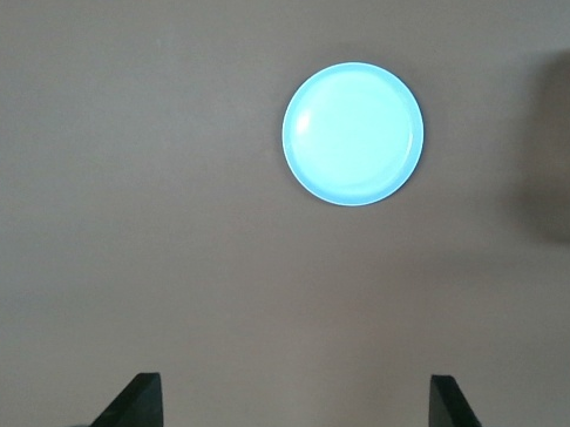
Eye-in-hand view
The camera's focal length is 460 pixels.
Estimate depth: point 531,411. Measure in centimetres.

approx. 63.5 centimetres

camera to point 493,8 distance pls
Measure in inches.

approx. 22.3 inches

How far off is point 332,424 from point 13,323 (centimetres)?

approx. 51.9 centimetres

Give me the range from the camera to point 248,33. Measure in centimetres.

approx. 61.6 centimetres

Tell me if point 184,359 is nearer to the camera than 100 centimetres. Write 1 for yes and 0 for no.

1

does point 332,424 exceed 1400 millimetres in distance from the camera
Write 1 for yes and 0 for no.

0

